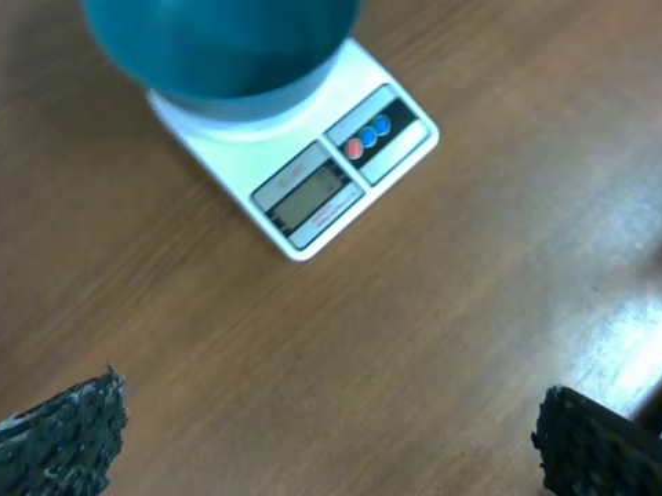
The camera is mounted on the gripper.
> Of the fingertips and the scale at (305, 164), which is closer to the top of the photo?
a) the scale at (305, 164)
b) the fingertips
a
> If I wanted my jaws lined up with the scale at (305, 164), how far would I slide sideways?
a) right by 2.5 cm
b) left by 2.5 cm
b
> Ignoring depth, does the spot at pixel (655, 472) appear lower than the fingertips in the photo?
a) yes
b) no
a
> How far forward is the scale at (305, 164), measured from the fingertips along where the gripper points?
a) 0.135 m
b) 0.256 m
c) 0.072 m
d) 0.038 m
b
